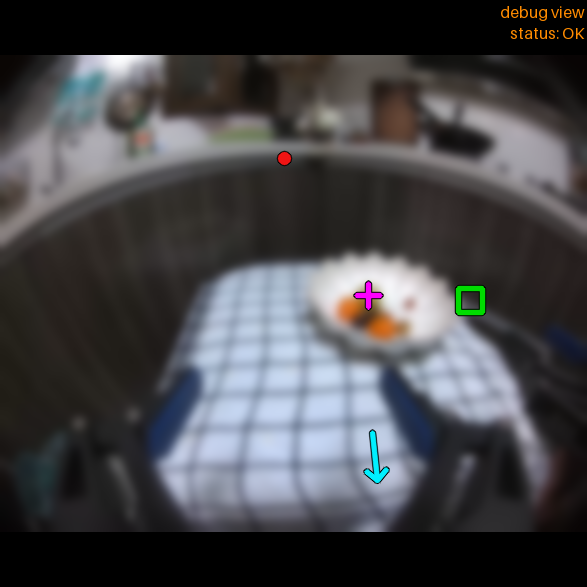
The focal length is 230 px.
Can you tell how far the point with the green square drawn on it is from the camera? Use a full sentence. The distance between the camera and the point with the green square drawn on it comes out to 50.9cm.
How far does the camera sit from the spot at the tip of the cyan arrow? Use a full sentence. The z-distance from the camera to the spot at the tip of the cyan arrow is 17.6cm.
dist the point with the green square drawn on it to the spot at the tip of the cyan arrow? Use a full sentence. As the crow flies, the point with the green square drawn on it to the spot at the tip of the cyan arrow is 58.9cm.
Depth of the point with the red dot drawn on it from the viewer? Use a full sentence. From the viewpoint of this photo, the point with the red dot drawn on it is 60.0cm away.
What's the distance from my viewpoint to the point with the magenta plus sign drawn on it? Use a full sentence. The camera sees the point with the magenta plus sign drawn on it at a depth of 39.4cm.
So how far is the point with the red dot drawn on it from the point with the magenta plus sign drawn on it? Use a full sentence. The distance of the point with the red dot drawn on it from the point with the magenta plus sign drawn on it is about 51.2cm.
